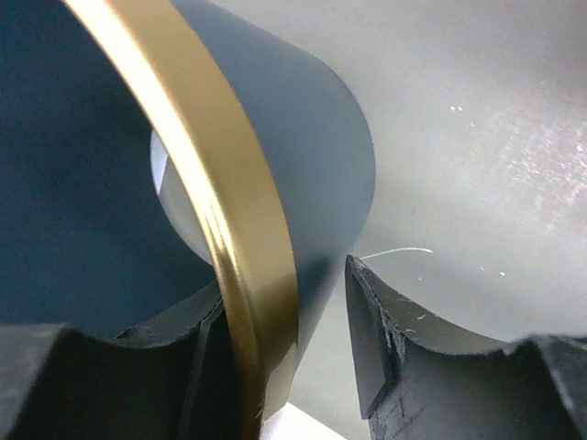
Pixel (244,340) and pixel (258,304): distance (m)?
0.009 m
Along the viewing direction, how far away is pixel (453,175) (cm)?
27.8 cm
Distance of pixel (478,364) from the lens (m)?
0.045 m
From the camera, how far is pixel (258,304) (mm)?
76 mm
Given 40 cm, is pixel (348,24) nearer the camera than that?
yes
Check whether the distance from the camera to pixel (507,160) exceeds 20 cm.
yes
